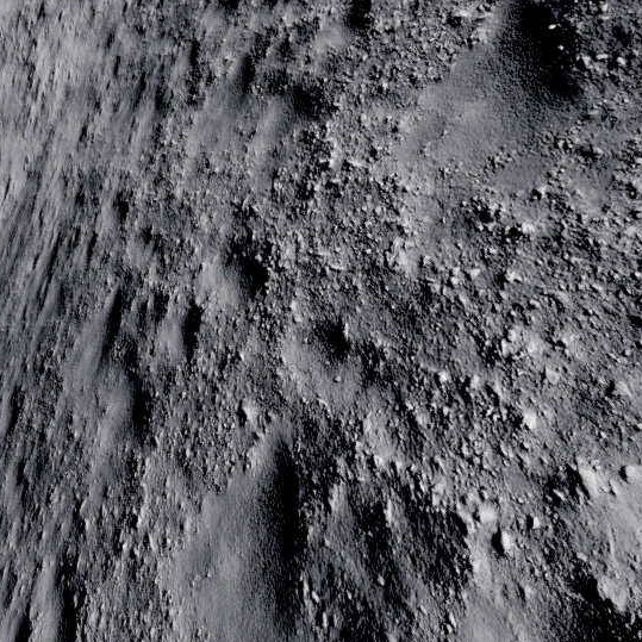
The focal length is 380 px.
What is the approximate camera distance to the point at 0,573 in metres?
5.19

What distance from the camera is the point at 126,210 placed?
21.5ft

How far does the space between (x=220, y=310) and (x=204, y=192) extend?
80.1 inches

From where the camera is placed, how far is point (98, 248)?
6761 millimetres

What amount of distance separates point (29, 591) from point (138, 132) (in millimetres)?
7547

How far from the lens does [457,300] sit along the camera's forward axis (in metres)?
2.65

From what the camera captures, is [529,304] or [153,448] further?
[153,448]

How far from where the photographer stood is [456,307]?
2637mm

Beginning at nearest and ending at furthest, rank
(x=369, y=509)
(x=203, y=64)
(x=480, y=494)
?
(x=480, y=494) → (x=369, y=509) → (x=203, y=64)

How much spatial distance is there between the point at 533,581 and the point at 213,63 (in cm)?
771

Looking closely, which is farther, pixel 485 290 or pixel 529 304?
pixel 485 290

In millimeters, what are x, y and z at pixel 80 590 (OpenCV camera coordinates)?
(-2560, 2856, 4053)

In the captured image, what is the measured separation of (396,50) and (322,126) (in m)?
1.01

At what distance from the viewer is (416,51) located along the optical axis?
3.65m

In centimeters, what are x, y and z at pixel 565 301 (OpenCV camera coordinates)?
(143, -12, 227)

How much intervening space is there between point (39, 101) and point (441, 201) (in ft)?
49.6

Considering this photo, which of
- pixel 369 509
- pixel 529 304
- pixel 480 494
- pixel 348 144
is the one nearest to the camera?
pixel 480 494

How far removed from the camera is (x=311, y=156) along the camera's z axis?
407 centimetres

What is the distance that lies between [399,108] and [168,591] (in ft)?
15.8

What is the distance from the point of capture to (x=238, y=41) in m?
6.02

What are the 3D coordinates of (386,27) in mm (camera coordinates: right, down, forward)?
(698, -3134, 4022)

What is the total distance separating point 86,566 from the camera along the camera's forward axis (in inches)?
162

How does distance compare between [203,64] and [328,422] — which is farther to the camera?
[203,64]
